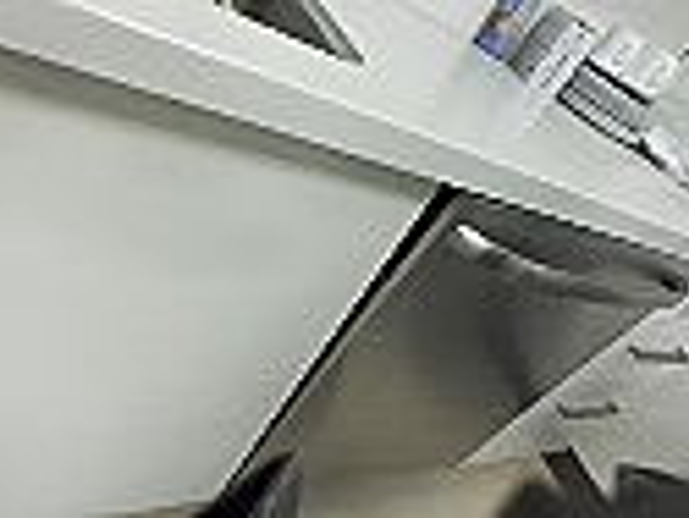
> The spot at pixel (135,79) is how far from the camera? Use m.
0.312
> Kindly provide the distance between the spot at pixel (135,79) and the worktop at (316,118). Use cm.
12.2
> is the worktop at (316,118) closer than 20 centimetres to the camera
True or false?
False.
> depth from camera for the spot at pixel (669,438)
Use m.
1.242
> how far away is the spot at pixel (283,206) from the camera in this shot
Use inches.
18.4
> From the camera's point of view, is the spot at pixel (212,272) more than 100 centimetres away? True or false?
False.
